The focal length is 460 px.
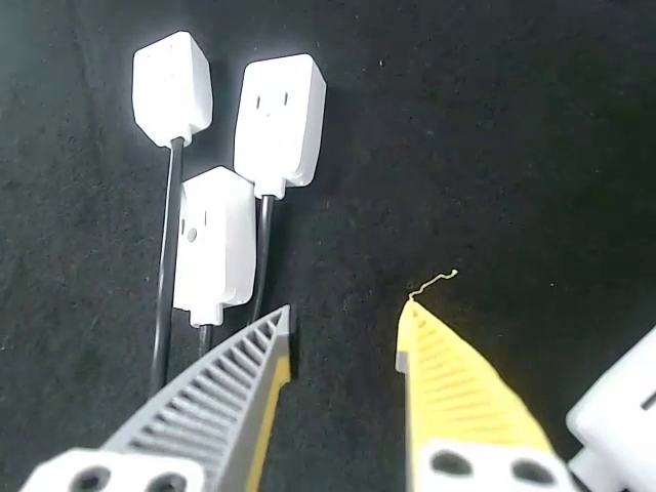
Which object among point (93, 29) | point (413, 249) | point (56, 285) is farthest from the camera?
point (93, 29)

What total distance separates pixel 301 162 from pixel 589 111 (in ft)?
0.326

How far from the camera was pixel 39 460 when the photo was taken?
0.182 m

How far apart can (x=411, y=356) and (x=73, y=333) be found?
0.152m

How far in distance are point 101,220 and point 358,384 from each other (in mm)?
135

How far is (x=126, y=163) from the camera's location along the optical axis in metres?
0.215

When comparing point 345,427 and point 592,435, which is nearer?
point 592,435

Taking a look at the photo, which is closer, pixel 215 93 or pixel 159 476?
pixel 159 476

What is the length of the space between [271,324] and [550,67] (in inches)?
5.34

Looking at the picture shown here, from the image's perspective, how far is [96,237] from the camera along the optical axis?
0.207 m

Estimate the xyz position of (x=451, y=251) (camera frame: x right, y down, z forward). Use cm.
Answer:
(4.5, 0.4, 15.8)

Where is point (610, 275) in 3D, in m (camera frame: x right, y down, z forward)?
(0.088, 0.011, 0.142)

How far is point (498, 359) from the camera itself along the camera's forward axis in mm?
144

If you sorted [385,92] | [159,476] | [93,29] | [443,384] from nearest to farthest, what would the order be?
[159,476] → [443,384] → [385,92] → [93,29]

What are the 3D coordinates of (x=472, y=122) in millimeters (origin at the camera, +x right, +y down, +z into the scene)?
(56, -42, 170)

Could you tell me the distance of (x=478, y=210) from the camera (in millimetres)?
159

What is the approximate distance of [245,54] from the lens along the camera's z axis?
21.3cm

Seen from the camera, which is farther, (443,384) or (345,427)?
(345,427)

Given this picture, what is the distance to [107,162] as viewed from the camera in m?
0.219

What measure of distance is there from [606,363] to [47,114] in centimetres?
26.5

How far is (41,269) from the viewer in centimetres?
21.1

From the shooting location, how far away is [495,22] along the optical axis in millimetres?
179

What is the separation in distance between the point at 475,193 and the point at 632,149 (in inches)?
1.97
